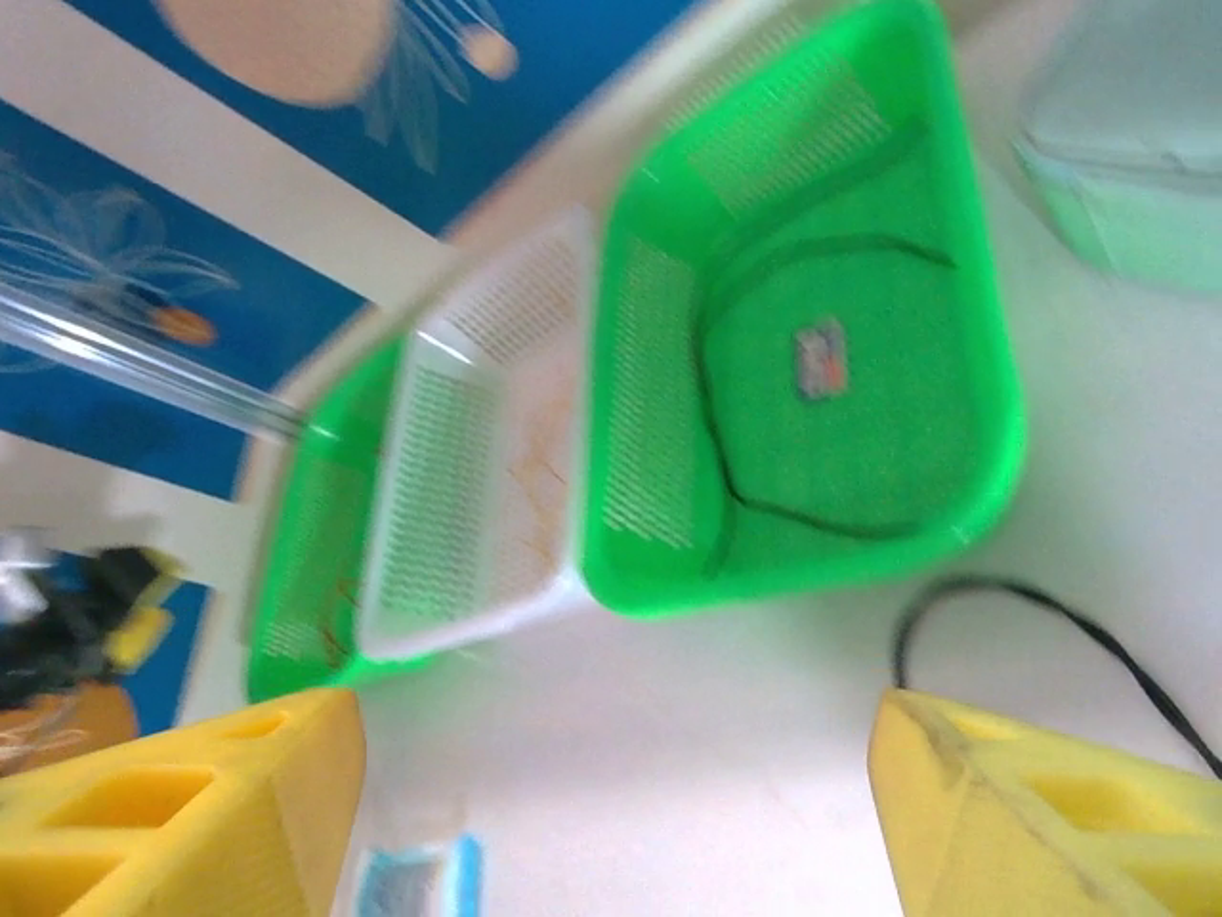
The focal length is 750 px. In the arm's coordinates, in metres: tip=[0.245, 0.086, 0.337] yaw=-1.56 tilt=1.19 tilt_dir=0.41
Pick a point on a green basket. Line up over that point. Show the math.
Green basket: at (808, 411)
Going straight down, the gripper lands at: (1196, 864)
Gap right in the picture ≈ -0.124 m
Gap up in the picture ≈ 0.270 m
Picture right, in the arm's axes = (cos(yaw), sin(yaw)) = (cos(-1.56), sin(-1.56)) = (0.011, -1.000)
Picture up, in the arm's axes = (-sin(yaw), cos(yaw)) = (1.000, 0.011)
Move = gap right · picture right + gap up · picture up = -0.124 · (0.011, -1.000) + 0.270 · (1.000, 0.011) = (0.269, 0.127) m
Target = tip + move = (0.245, 0.086) + (0.269, 0.127) = (0.514, 0.213) m
Length of the move = √(0.269² + 0.127²) = 0.297 m
Lined up already (within 0.02 m)? 0.297 ≥ 0.02, so no
